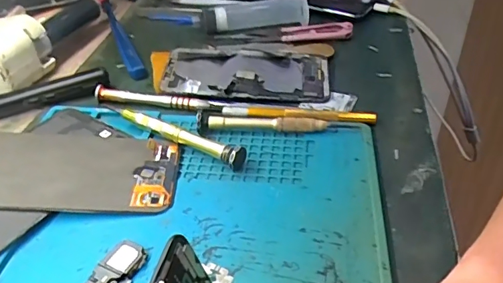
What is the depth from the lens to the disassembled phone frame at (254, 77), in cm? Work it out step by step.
Opposite edges: (163, 71), (329, 80)
True size parallel to the image plane ≈ 14.3 cm
Apparent size = √((329 − 163)² + (80 − 71)²) = 166 px
Focal length ≈ 470 px
Distance = focal length × true size / apparent size = 470 × 14.3 / 166 = 40.5 cm
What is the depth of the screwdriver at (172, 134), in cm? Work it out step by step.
Opposite edges: (107, 107), (246, 154)
True size parallel to the image plane ≈ 10.4 cm
Apparent size = √((246 − 107)² + (154 − 107)²) = 147 px
Distance = focal length × true size / apparent size = 470 × 10.4 / 147 = 33.3 cm
